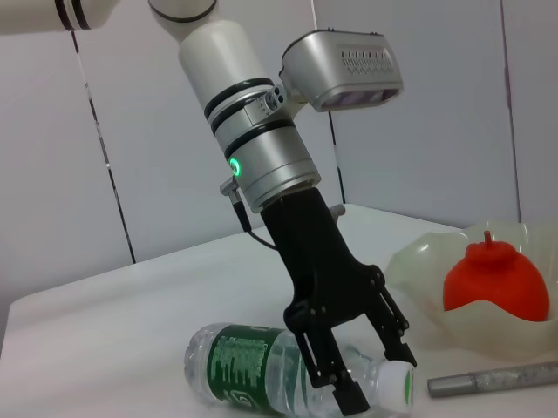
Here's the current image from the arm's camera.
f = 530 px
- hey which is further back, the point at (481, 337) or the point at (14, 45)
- the point at (14, 45)
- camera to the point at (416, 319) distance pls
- 50.9 cm
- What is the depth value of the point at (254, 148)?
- 35.3 cm
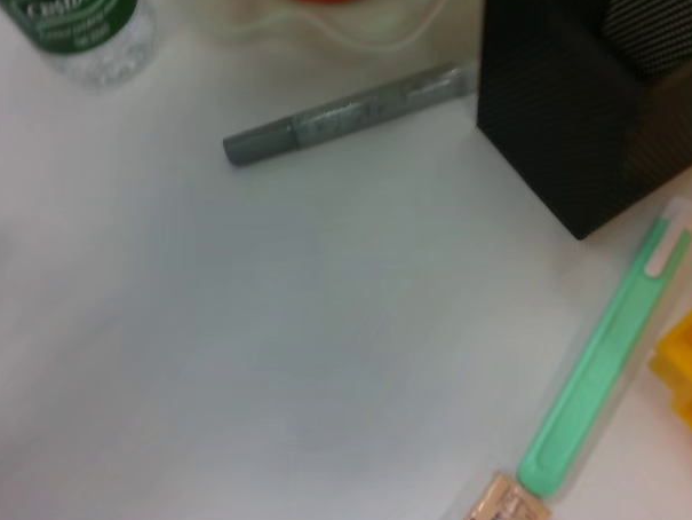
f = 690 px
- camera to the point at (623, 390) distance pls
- 25.8 cm
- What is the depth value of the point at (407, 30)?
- 32.7 cm
